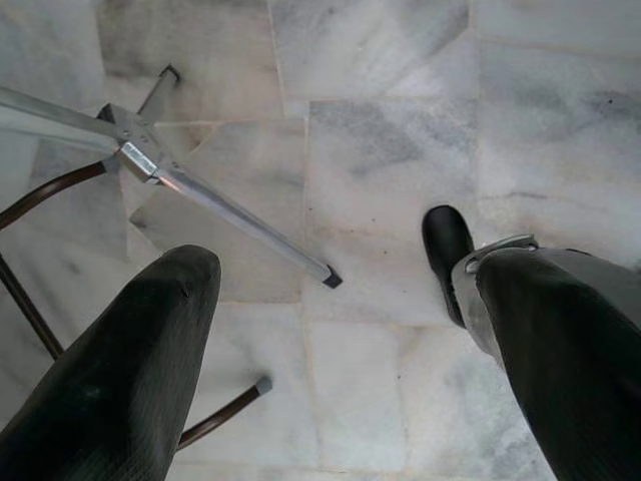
[request] How far back from the lens is the spot at (552, 193), in cm? Format: JSON
[reply] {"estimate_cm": 59.3}
[request] What distance separates the spot at (455, 386) from the camera, in cm? Format: JSON
[reply] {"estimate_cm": 63.3}
[request] Report the depth value at the spot at (568, 110). I need it in cm. Format: JSON
[reply] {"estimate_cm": 58.4}
[request] Less than 34 centimetres between the lens and the spot at (127, 74)? Format: JSON
[reply] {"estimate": false}
